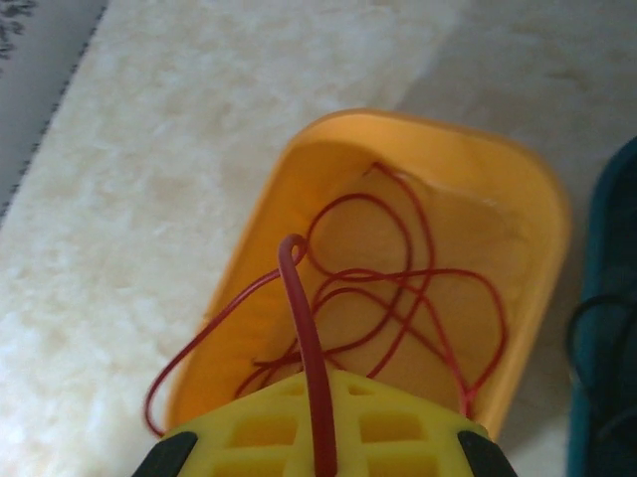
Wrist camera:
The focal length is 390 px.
**Is point (474,224) nearer the camera than point (18,413), or is it the reverse? Reply in plain English.**
Going with point (474,224).

**need distance point (423,183) to point (153,440)
(Unit: m) A rough figure will do. Reply in plain English.**
It's about 0.28m.

**Does point (480,235) or point (153,440) sit farther from the camera? Reply in plain English.**
It's point (153,440).

**What depth would a depth sensor at the camera report for point (598,149) in m? A rough figure will do. Reply in plain English.**
About 0.24m from the camera.

**Quick one: depth of point (423,183) in m? A rough figure will do. Reply in plain English.**
Roughly 0.27m from the viewpoint.

**How far is point (18,413) from point (598,149) in m? A rough figure will do. Reply in plain English.**
0.51m or so.

**Can you tell how far point (423,345) is from the camera in m? A rough figure will do. Reply in plain English.**
About 0.25m.

